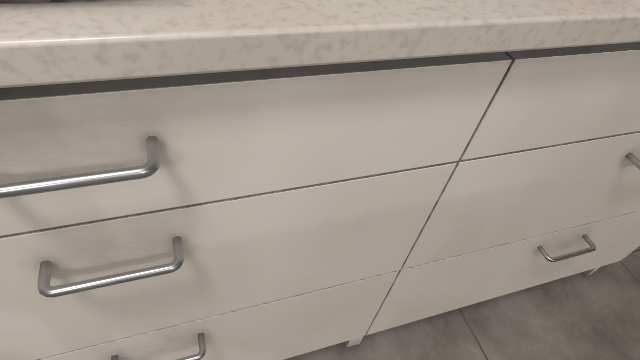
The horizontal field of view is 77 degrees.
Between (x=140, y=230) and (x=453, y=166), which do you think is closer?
(x=140, y=230)

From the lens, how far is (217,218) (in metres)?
0.417

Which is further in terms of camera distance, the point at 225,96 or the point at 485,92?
the point at 485,92

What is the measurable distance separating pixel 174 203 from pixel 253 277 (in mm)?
194

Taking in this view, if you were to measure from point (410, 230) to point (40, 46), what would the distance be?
47.7 centimetres

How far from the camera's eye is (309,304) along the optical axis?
2.164ft

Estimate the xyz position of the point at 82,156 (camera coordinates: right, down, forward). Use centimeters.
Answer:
(-18.3, -1.8, 30.9)

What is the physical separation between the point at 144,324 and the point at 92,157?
0.312m

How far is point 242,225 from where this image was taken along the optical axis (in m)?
0.440

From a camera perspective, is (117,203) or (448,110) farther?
(448,110)

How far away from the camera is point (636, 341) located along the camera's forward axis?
1.080 metres

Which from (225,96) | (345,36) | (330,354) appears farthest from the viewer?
(330,354)

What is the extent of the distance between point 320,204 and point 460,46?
0.222 m

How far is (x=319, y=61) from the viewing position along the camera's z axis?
0.287 metres

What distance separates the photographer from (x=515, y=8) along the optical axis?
0.331 meters

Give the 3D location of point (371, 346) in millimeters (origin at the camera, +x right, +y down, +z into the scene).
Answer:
(126, 408, 983)

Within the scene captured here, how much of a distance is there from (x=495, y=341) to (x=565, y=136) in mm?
710

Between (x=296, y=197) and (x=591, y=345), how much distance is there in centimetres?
105.3

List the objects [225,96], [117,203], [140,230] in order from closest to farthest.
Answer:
[225,96], [117,203], [140,230]

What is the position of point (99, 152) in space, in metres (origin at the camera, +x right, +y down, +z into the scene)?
(-0.171, -0.021, 0.311)

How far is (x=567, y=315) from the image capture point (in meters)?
1.107

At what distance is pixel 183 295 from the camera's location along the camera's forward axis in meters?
0.512

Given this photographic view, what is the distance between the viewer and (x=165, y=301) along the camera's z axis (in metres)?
0.509
